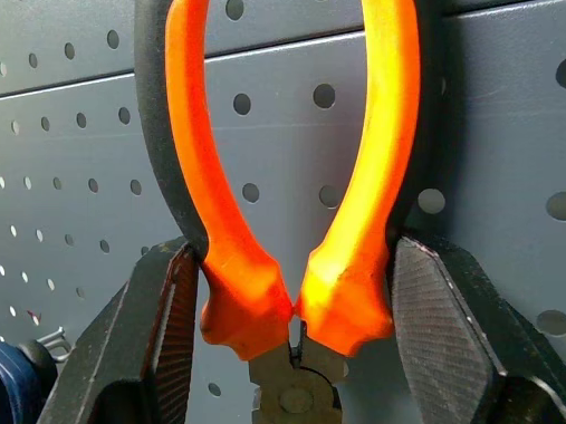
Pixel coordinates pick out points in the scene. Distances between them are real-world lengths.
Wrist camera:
> The spot at pixel (111, 122) from the spot at pixel (320, 347), distance?
The distance is about 4.2 inches.
> Depth to the spot at pixel (320, 347), please.
3.7 inches or so.
> Less than 1.4 inches from the camera: is that where the spot at pixel (212, 263) is? (yes/no)
no
> At what distance from the camera does the spot at pixel (92, 223) appear?
Around 6.6 inches.
> Depth reading at the spot at pixel (523, 254)?
Its depth is about 3.7 inches.
> The spot at pixel (324, 327) is how far from the camera?
3.5 inches.
> What's the camera's distance to the spot at pixel (111, 122)?
It's 5.9 inches away.
